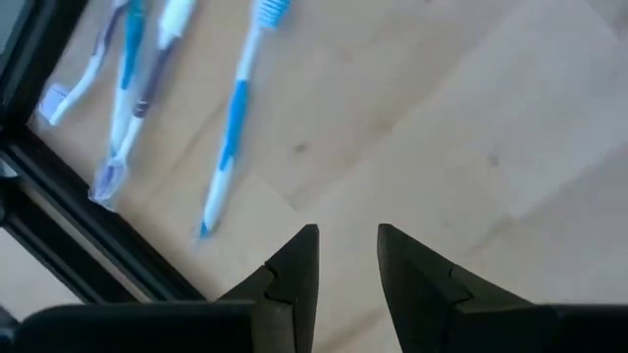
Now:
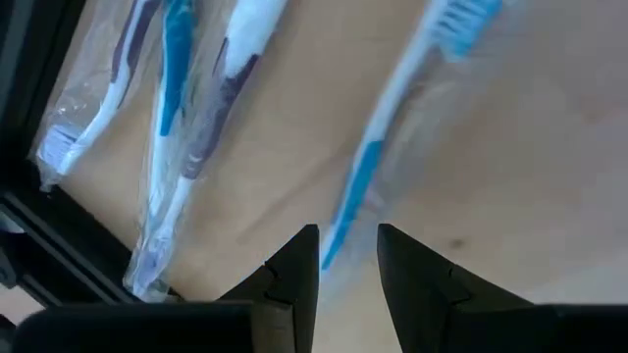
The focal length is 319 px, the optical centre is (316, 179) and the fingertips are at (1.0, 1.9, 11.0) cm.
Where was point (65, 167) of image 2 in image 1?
[55, 117]
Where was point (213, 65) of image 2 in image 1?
[152, 42]
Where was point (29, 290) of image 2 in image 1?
[10, 229]
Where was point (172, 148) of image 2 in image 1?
[128, 97]
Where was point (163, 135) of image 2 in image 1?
[123, 89]
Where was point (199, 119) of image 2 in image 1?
[144, 74]
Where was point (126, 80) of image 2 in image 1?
[102, 54]
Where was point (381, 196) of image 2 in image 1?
[252, 124]
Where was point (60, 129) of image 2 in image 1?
[56, 89]
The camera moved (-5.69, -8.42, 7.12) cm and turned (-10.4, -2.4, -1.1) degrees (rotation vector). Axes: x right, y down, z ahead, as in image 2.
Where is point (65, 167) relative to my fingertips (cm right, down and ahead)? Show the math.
Match in image 1: (55, 117)
Lens distortion: small
With the camera's turn undone = (55, 117) rotated by (10.4, 2.4, 1.1) degrees = (65, 52)
Shift in y = 52 - 167 = -115 px
Pixels from centre = 52 - 179 = -127 px
Depth = (focal length × move down - pixels from centre × move ahead) / shift = (319 × (-8.42) - (-127) × 7.12) / (-115) = (-2685.98 - (-904.24)) / (-115) = -1781.74 / (-115) = 15.5 cm
Right of the camera ≈ -12.4 cm
Down from the camera ≈ -0.6 cm
From the fingertips = (right, down, depth) - fingertips = (-12.4, -0.6, 15.5) - (1.0, 1.9, 11.0) = (-13.4, -2.5, 4.5) cm
Would the fingertips close on that exact spot? no
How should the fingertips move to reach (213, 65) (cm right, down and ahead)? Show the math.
Match in image 1: (152, 42)
Lens distortion: small
With the camera's turn undone = (152, 42) rotated by (10.4, 2.4, 1.1) degrees = (156, -33)
Shift in y = -33 - 65 = -98 px
Pixels from centre = -33 - 179 = -212 px
Depth = (focal length × move down - pixels from centre × move ahead) / shift = (319 × (-8.42) - (-212) × 7.12) / (-98) = (-2685.98 - (-1509.44)) / (-98) = -1176.54 / (-98) = 12.0 cm
Right of the camera = (x - centre x) × depth / focal length = (213 - 316) × 12.0 / 319 = -3.9 cm
Down from the camera = (y - centre y) × depth / focal length = (65 - 179) × 12.0 / 319 = -4.3 cm
From the fingertips = (right, down, depth) - fingertips = (-3.9, -4.3, 12.0) - (1.0, 1.9, 11.0) = (-4.9, -6.2, 1.0) cm
Would the fingertips close on that exact spot? no
